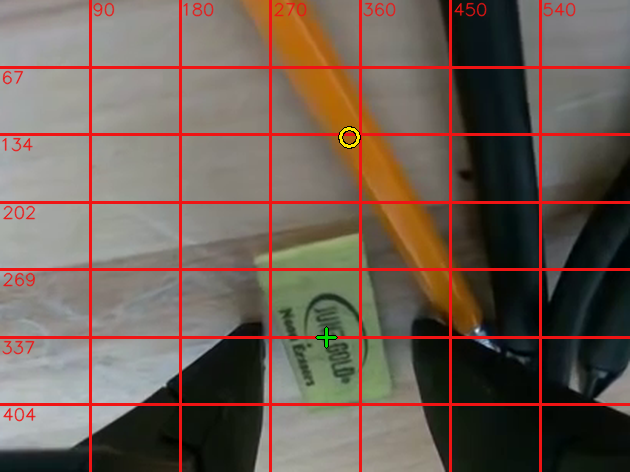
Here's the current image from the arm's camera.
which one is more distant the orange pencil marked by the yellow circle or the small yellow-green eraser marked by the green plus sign I'd go with the small yellow-green eraser.
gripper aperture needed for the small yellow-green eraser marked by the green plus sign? 0.7 in
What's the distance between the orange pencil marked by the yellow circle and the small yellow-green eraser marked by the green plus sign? It comes to 1.6 in.
